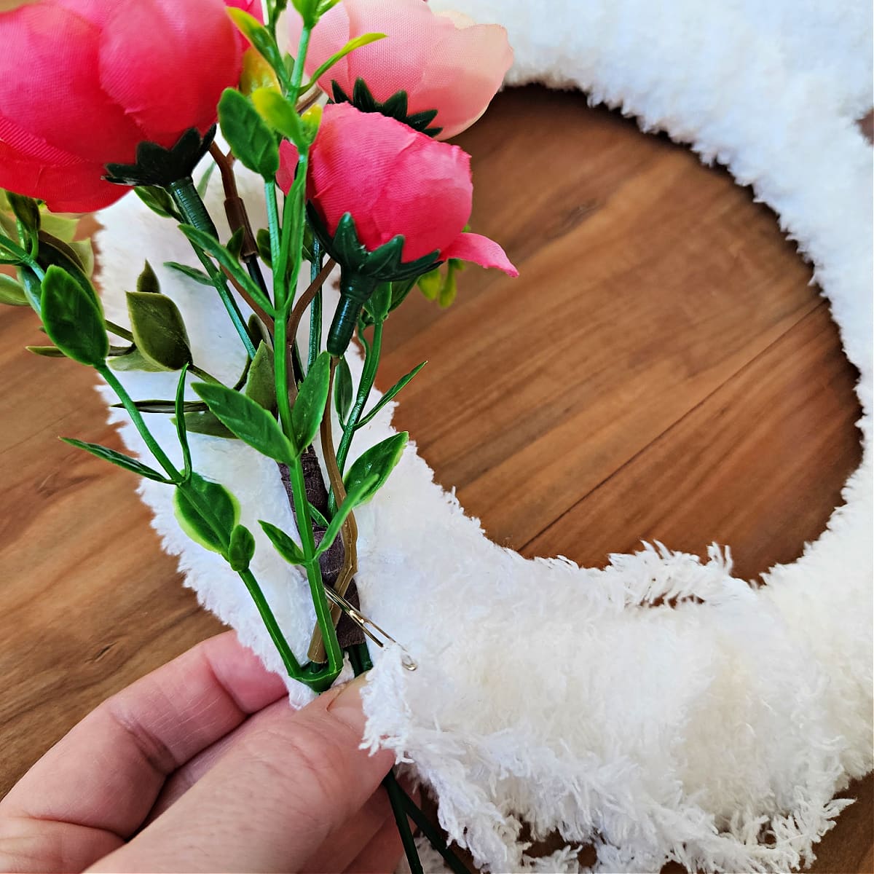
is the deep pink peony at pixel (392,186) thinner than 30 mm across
no
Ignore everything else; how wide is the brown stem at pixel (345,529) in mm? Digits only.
3
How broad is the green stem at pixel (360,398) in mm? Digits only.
2
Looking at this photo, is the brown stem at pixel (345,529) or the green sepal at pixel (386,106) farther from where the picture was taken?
brown stem
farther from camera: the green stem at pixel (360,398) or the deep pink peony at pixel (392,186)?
green stem
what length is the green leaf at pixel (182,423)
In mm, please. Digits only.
19
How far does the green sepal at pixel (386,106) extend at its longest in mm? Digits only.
21
